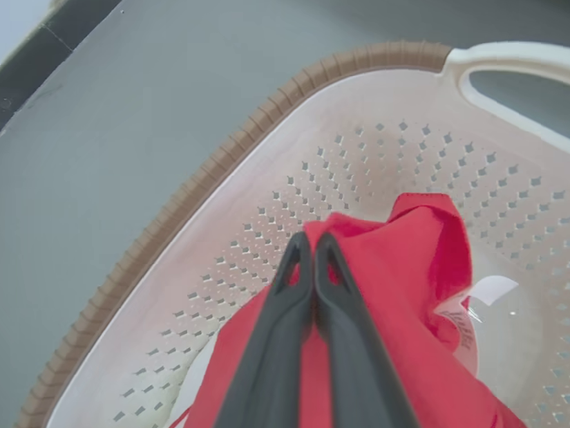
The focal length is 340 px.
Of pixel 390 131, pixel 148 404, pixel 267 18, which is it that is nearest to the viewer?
pixel 390 131

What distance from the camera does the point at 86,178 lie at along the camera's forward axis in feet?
1.447

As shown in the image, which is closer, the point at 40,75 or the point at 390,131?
the point at 390,131

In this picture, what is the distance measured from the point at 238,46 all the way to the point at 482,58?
1.208 ft

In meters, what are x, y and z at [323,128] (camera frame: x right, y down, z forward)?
(0.024, -0.052, 0.206)

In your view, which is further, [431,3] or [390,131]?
[431,3]

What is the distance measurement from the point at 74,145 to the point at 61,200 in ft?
0.250

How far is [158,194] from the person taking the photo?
0.404 m

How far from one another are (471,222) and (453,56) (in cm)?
13.2

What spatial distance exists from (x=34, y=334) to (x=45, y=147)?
0.242 meters

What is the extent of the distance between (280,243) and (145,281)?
0.343 feet

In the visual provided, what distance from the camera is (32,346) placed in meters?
0.394

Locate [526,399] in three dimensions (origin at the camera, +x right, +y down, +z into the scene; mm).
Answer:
(164, 127, 205)

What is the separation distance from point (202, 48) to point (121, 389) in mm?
404

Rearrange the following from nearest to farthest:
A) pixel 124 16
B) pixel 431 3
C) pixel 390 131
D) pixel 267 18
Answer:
pixel 390 131 → pixel 431 3 → pixel 267 18 → pixel 124 16

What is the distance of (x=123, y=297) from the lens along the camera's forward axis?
184 mm

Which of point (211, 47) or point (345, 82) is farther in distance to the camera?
point (211, 47)

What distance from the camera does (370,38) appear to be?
1.259ft

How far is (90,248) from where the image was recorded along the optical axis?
0.409 metres

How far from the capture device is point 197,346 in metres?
0.258

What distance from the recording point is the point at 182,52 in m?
0.457

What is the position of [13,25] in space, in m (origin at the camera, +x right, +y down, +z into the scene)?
(-0.338, -0.235, 0.434)

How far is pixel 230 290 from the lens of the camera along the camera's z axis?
0.834 ft
